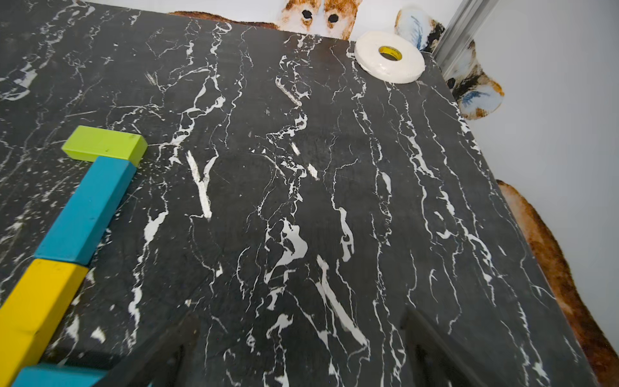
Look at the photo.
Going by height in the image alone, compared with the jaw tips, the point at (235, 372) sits lower.
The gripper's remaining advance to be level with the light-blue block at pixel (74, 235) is 2.9 inches.
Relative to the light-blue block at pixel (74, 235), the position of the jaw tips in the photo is lower.
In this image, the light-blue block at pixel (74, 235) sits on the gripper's left.
